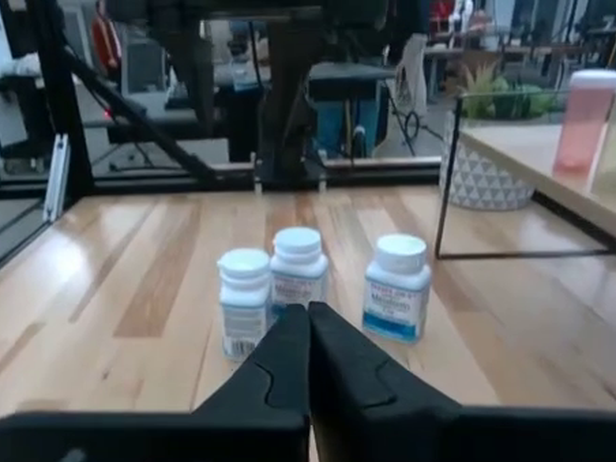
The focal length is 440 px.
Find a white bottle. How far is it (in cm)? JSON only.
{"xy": [398, 270], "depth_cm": 35.0}
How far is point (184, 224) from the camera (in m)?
0.64
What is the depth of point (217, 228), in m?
0.61
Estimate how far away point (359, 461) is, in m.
0.06
